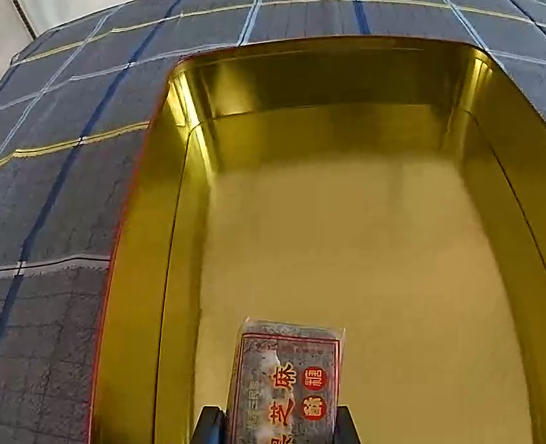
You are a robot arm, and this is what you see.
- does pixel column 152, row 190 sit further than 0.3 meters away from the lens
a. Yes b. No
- b
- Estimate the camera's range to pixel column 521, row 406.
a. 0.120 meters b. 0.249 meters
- a
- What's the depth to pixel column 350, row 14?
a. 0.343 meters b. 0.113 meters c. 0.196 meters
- a
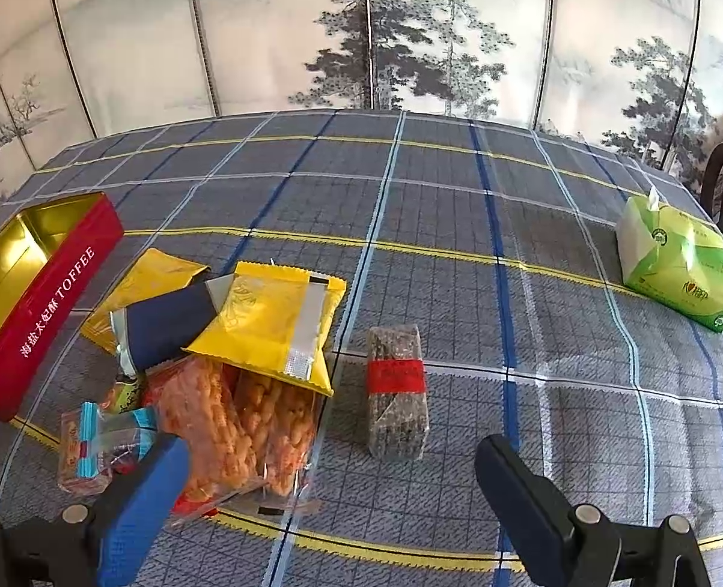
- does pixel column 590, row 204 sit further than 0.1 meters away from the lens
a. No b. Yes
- b
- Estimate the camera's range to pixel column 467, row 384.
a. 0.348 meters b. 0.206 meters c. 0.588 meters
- b
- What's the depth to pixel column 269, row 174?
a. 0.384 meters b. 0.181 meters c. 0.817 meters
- a
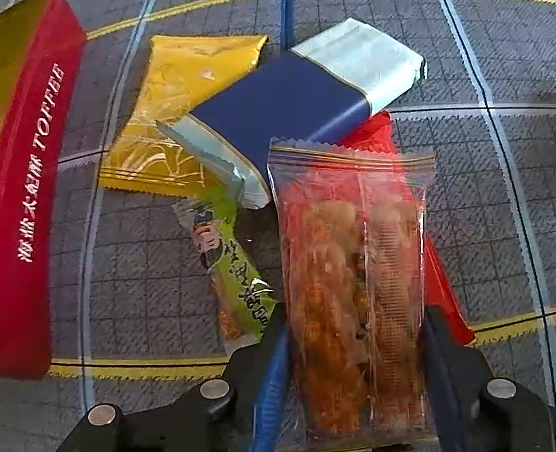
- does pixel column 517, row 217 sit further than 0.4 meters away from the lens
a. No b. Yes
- a
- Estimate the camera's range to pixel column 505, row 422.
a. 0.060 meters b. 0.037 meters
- a
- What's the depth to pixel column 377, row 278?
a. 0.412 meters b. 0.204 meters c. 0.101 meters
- c
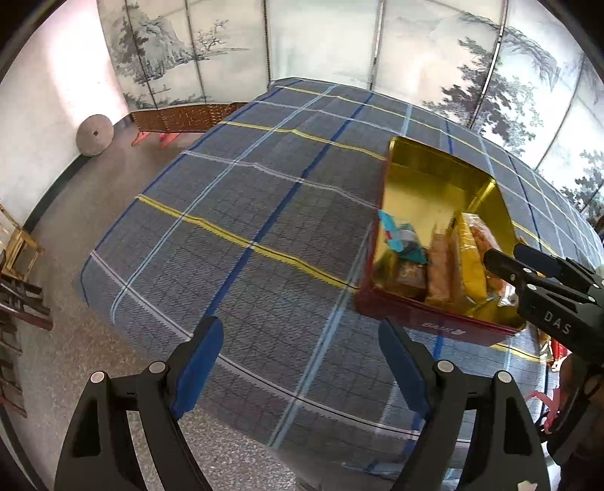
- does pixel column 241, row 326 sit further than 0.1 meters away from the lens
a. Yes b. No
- a
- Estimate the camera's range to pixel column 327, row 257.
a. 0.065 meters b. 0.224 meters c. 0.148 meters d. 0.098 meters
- b
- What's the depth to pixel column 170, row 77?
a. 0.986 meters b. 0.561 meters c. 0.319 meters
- a
